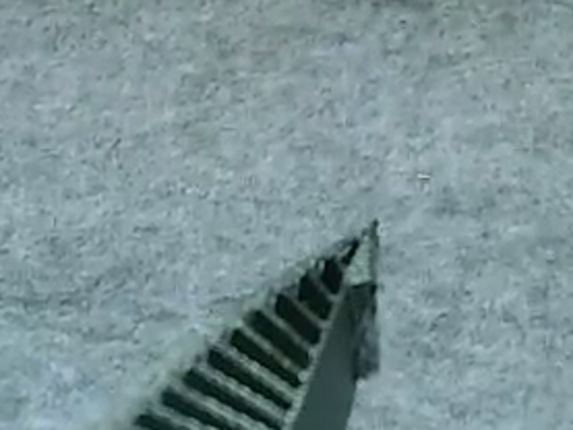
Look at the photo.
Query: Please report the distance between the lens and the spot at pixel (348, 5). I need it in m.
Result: 0.272 metres
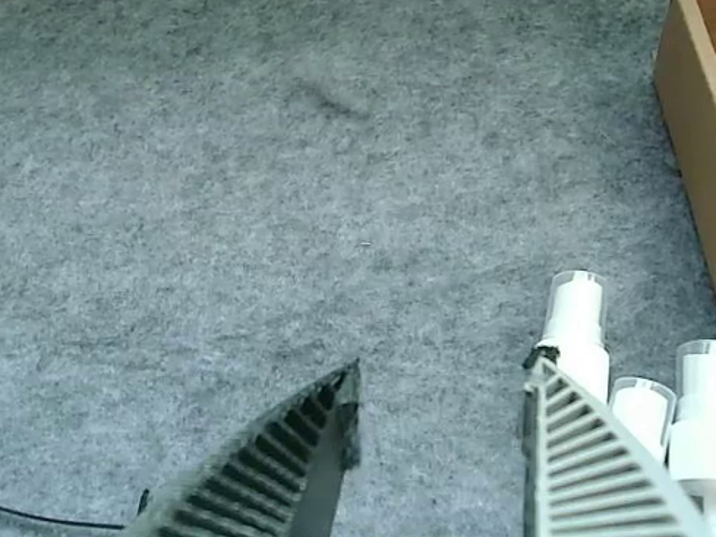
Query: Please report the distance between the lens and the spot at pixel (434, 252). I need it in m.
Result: 0.230 metres
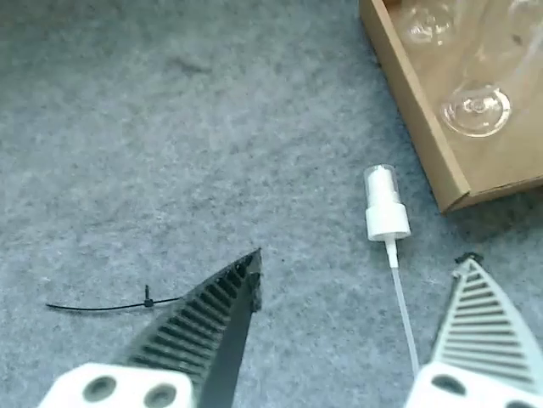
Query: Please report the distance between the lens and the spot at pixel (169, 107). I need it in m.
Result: 0.275 metres
